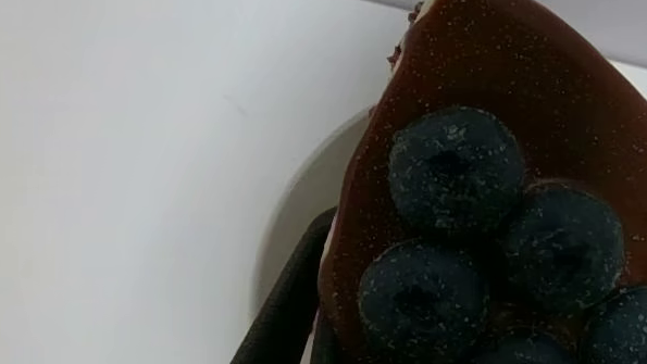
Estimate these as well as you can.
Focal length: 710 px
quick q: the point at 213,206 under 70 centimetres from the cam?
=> yes
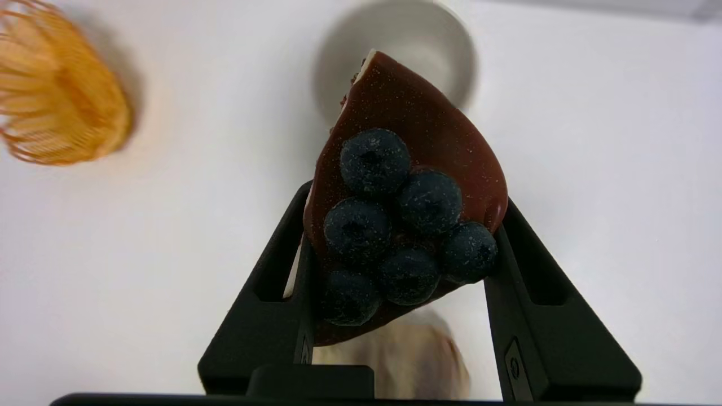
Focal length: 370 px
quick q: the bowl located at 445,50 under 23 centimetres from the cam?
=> no
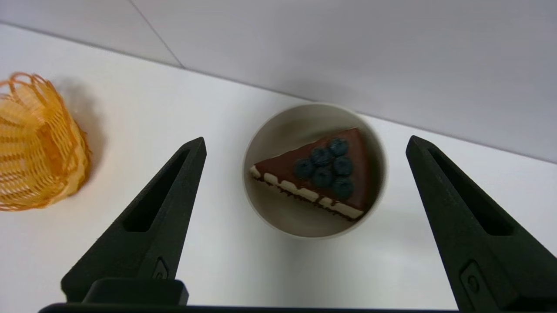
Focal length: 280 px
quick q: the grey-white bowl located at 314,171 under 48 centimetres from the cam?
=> yes
